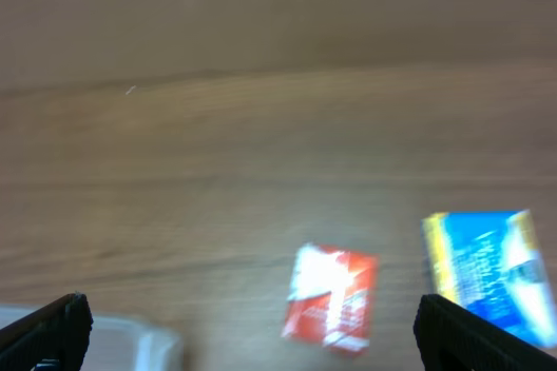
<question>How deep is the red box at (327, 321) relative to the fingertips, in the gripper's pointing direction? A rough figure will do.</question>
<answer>16 cm</answer>
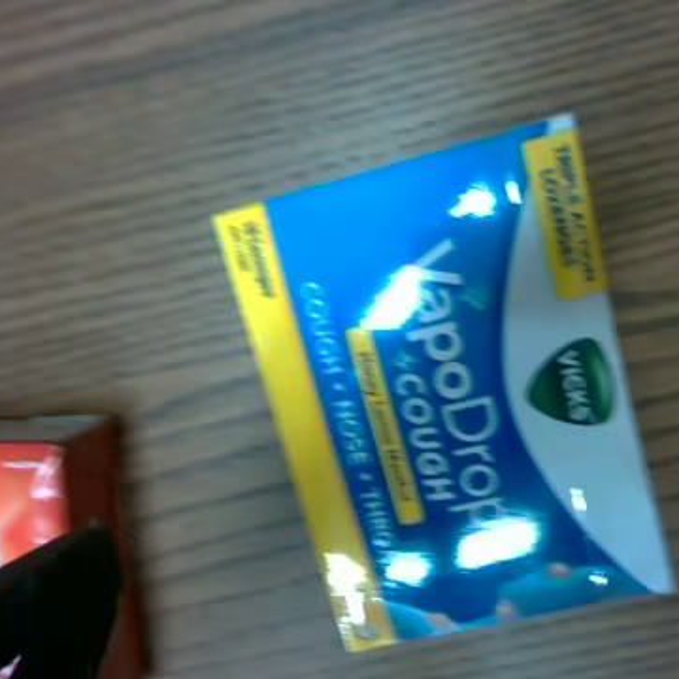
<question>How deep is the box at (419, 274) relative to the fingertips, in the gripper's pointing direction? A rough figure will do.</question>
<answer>5 cm</answer>
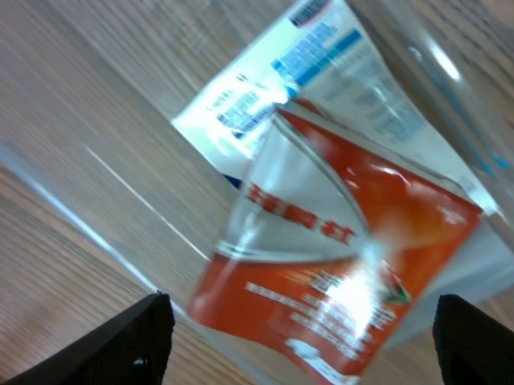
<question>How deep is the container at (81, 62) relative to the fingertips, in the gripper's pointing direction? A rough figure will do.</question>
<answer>15 cm</answer>
